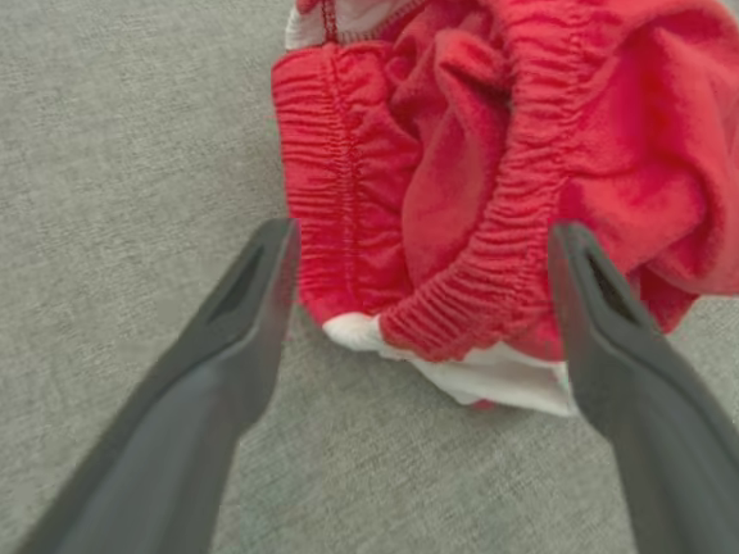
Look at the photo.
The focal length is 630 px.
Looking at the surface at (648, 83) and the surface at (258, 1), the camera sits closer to the surface at (648, 83).
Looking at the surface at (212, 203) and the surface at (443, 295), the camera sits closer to the surface at (443, 295).
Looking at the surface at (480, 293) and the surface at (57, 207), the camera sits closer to the surface at (480, 293).
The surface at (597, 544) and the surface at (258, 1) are 224 millimeters apart.
